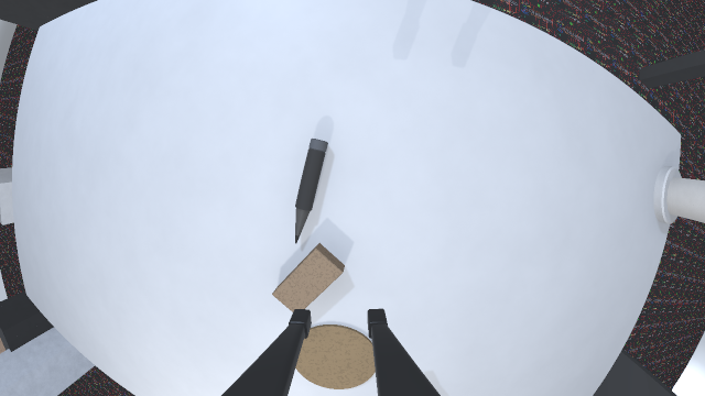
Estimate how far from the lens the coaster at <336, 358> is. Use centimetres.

27.1 cm

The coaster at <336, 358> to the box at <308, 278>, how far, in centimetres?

11.1 cm

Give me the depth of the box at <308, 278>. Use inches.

9.6 in

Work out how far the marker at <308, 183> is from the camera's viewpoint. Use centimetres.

23.8 cm

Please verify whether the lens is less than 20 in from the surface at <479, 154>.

yes

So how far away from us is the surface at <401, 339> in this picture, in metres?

0.269 m

